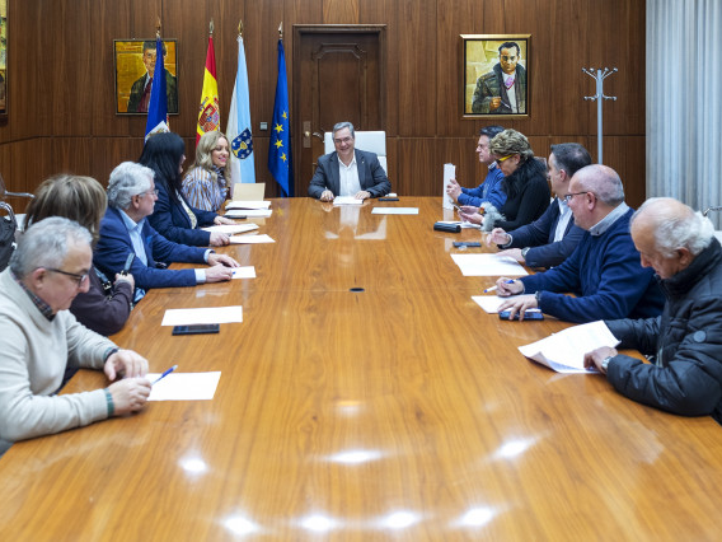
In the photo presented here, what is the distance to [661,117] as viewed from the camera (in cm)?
987

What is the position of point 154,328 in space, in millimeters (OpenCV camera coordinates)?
(-763, 214, 3354)

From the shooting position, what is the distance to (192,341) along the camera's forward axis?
3162 millimetres

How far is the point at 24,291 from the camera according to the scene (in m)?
2.42

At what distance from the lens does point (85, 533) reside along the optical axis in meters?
1.78

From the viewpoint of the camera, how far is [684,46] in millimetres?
9369

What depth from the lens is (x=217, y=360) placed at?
293 centimetres

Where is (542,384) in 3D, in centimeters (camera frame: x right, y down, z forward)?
(53, 34, 269)

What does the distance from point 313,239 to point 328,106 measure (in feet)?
17.0

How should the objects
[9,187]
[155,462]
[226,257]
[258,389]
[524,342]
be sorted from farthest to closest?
[9,187] > [226,257] > [524,342] > [258,389] > [155,462]

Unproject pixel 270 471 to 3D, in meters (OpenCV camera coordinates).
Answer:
(-0.21, 0.46, 2.08)

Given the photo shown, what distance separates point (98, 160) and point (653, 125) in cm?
619

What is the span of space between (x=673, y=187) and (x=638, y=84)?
4.51 feet

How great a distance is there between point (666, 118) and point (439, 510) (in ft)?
28.4

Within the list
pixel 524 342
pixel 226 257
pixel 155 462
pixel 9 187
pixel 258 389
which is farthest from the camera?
pixel 9 187

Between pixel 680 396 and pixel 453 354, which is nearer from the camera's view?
pixel 680 396

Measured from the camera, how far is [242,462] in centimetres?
213

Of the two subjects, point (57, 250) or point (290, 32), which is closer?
point (57, 250)

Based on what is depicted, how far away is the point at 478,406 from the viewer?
2.50 m

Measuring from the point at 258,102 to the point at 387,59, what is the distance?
4.99ft

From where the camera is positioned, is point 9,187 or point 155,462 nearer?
point 155,462

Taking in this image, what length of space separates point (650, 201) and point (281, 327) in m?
1.37

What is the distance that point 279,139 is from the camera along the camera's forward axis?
32.5ft
